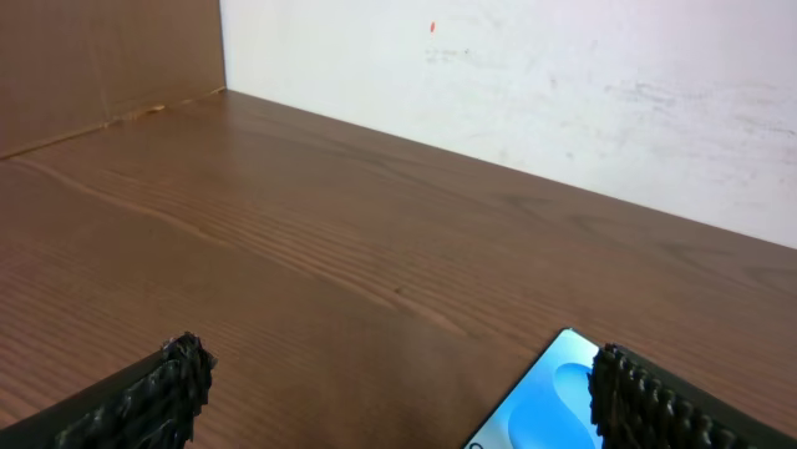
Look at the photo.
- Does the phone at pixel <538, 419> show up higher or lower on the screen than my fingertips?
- lower
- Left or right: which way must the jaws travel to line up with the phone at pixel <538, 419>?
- right
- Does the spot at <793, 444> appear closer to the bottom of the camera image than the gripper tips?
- yes
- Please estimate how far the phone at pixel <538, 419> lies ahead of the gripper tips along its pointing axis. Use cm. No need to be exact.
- 11 centimetres
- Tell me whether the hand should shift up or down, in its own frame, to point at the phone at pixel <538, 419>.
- down
